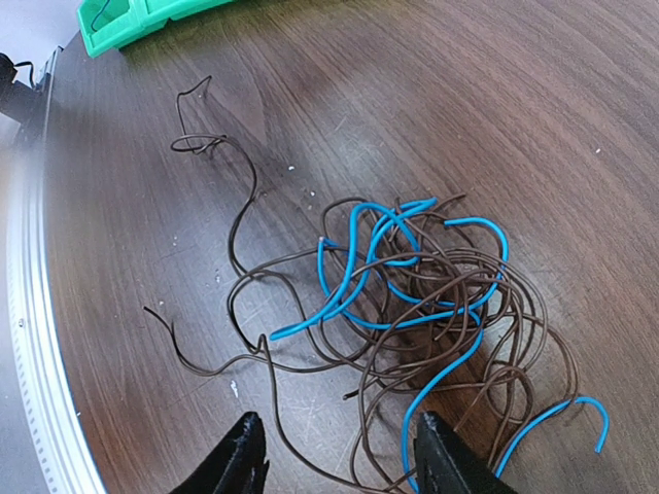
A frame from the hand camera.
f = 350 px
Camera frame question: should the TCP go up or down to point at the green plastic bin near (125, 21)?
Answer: Up.
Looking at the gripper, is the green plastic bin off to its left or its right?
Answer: Left.
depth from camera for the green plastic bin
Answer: Approx. 268 millimeters.
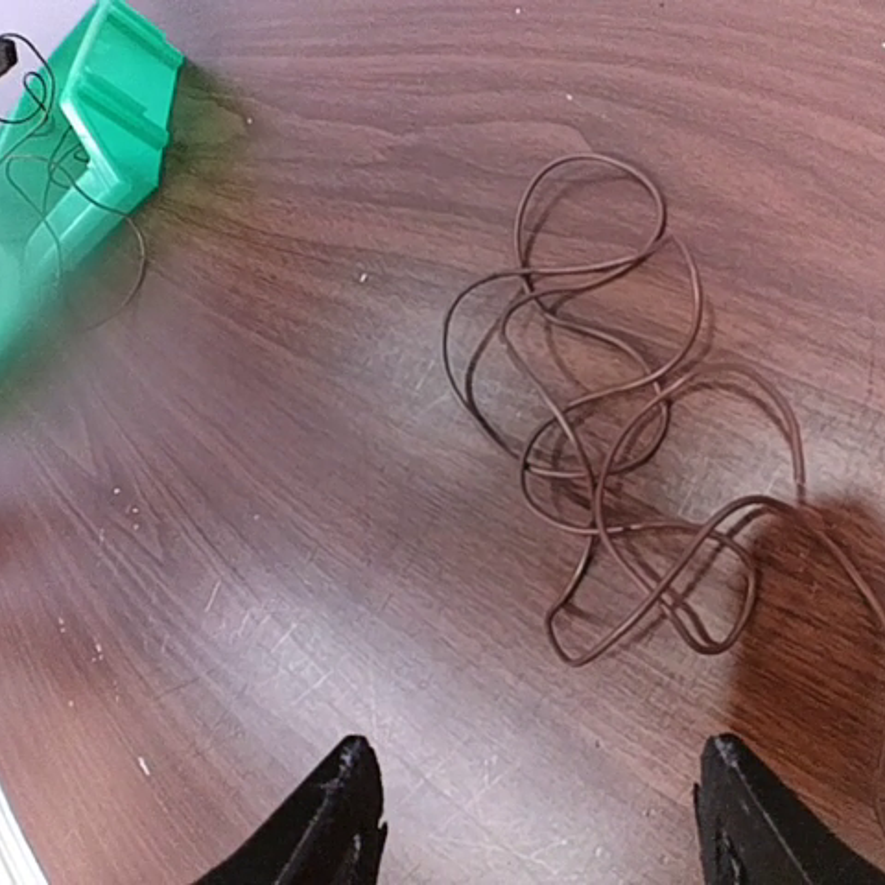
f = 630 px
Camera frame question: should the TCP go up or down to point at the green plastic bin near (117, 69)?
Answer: Up.
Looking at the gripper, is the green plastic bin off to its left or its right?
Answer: Left.
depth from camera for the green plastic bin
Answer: Approx. 269 millimeters.
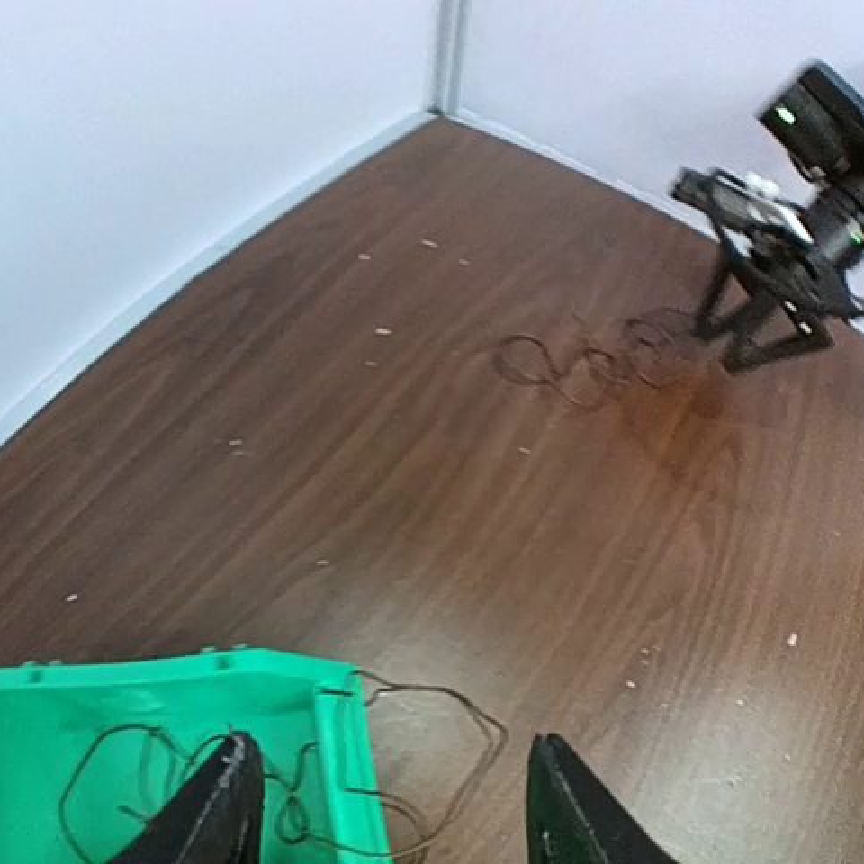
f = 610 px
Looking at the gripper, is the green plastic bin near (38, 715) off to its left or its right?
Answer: Left.
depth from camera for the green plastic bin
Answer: Approx. 254 millimeters.
